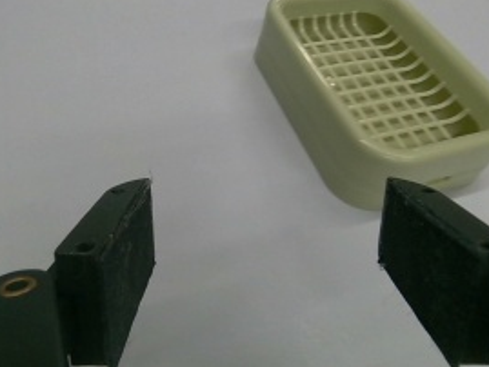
**Question:** Edge to edge, how wide is the soap dish? In metres, please. No need to be exact. Just the number.
**Answer:** 0.13

